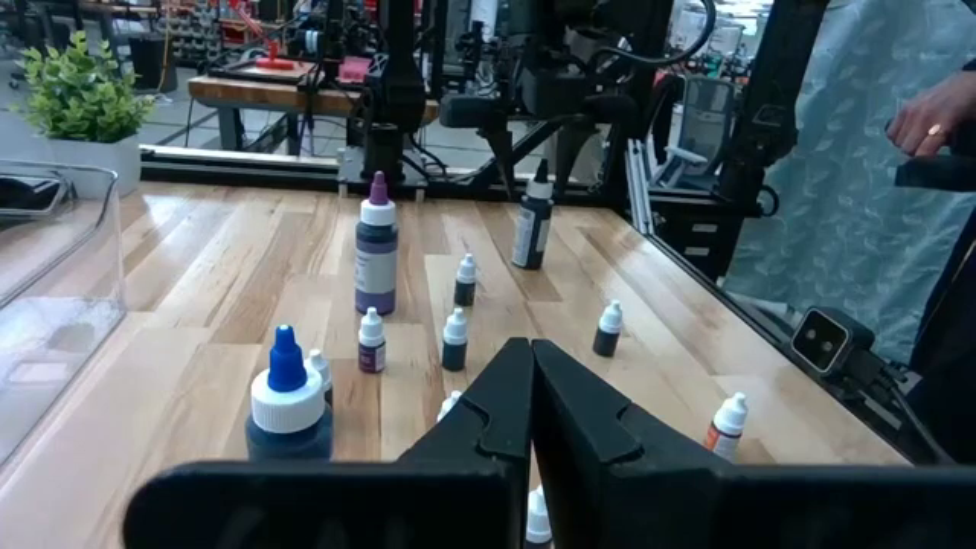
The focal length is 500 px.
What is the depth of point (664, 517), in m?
0.046
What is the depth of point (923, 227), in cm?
147.8
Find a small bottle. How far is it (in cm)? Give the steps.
Pixel: (537, 200)
Endpoints: (524, 269), (545, 159)
Size in pixels = sqrt((545 - 524)^2 + (269 - 159)^2) = 112 px
True size ≈ 12.0 cm
Distance = focal length * true size / size in pixels = 500 * 12.0 / 112 = 53.6 cm
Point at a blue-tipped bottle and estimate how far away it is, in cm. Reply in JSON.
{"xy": [290, 421], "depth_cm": 19.1}
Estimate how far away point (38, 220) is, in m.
0.508
